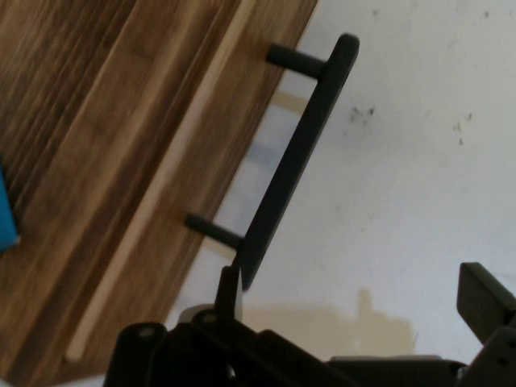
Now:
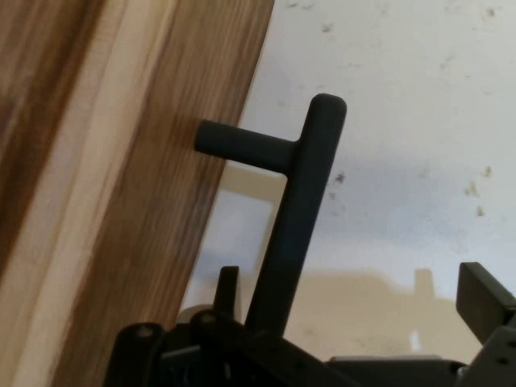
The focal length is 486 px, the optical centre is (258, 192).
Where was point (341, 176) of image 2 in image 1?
[372, 109]
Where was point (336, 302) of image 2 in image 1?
[357, 189]
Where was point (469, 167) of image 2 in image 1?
[458, 113]
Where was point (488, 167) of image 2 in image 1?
[470, 114]
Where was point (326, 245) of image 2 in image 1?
[355, 153]
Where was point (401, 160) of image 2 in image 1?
[413, 104]
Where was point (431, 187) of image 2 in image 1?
[431, 123]
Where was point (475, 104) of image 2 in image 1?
[468, 73]
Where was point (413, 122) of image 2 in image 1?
[425, 80]
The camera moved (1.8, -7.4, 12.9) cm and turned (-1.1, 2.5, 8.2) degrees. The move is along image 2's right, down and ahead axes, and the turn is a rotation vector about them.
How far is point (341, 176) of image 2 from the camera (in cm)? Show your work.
In image 1: (372, 109)
Lens distortion: small
Corrected for the turn = (372, 109) rotated by (1.1, -2.5, -8.2) degrees = (337, 86)
Parallax in y = 86 − 176 = -90 px
Pixels from centre = 86 − 192 = -106 px
Depth = (focal length × move down − pixels from centre × move ahead) ÷ parallax = (486 × (-7.4) − (-106) × 12.9) ÷ (-90) = (-3596.4 − (-1367.4)) ÷ (-90) = -2229 ÷ (-90) = 24.8 cm
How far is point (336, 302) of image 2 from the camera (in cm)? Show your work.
In image 1: (357, 189)
Lens distortion: small
Corrected for the turn = (357, 189) rotated by (1.1, -2.5, -8.2) degrees = (333, 167)
Parallax in y = 167 − 302 = -135 px
Pixels from centre = 167 − 192 = -25 px
Depth = (focal length × move down − pixels from centre × move ahead) ÷ parallax = (486 × (-7.4) − (-25) × 12.9) ÷ (-135) = (-3596.4 − (-322.5)) ÷ (-135) = -3273.9 ÷ (-135) = 24.3 cm
